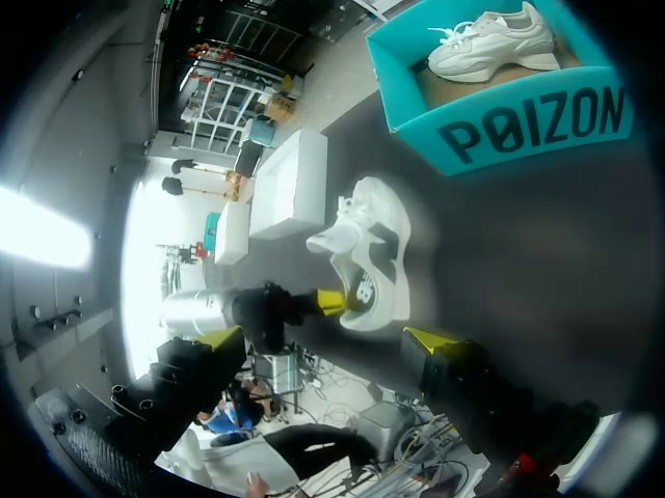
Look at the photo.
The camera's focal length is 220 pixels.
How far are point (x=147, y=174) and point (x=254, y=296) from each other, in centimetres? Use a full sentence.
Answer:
The actual distance between point (x=147, y=174) and point (x=254, y=296) is close to 523.6 centimeters.
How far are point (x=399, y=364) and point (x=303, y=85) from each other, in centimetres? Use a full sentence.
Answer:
The actual distance between point (x=399, y=364) and point (x=303, y=85) is close to 375.0 centimeters.
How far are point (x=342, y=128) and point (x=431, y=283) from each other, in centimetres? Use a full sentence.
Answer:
The actual distance between point (x=342, y=128) and point (x=431, y=283) is close to 49.3 centimeters.
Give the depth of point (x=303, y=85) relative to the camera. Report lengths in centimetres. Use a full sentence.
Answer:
Point (x=303, y=85) is at a depth of 273.9 centimeters.
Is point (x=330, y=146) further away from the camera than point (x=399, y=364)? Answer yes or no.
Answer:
Yes.
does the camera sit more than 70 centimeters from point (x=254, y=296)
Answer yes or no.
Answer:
No.
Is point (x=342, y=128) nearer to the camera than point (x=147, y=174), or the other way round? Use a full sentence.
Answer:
Of point (x=147, y=174) and point (x=342, y=128), nearest the camera position is point (x=342, y=128).
